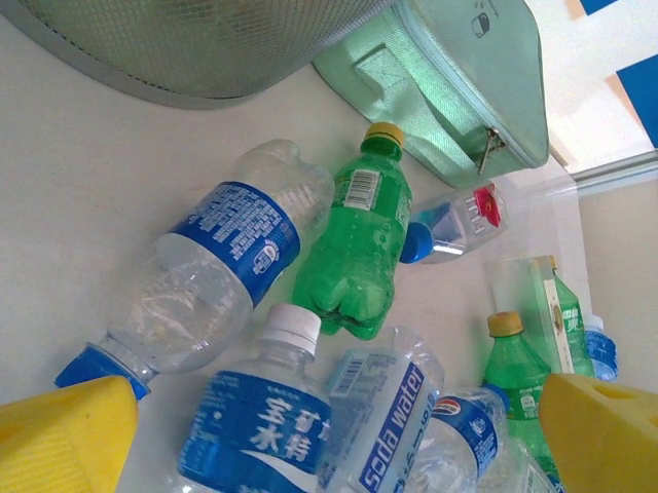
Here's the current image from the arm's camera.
Which half of the photo, right or left, would you crop off to keep the part of the mint-green case at (446, 69)?
Left.
Were the photo reflected across its vertical midline, where would the mint-green case at (446, 69) end up, right or left?
Left.
